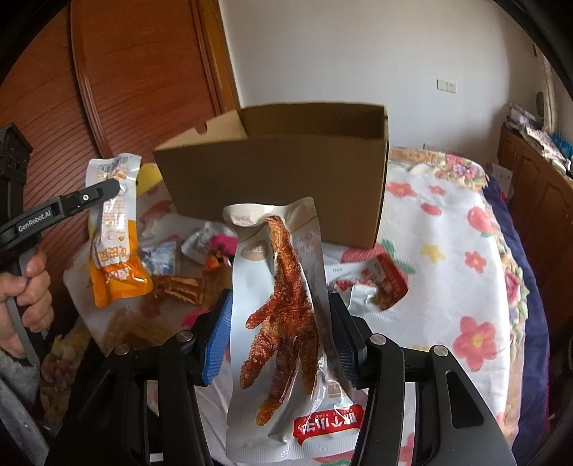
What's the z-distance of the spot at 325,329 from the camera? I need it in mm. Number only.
97
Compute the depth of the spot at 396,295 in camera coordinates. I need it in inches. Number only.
6.8
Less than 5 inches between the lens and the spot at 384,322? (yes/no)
No.
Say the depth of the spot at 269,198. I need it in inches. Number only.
8.8
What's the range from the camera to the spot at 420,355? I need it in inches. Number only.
2.5
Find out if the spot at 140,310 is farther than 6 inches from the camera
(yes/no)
Yes.
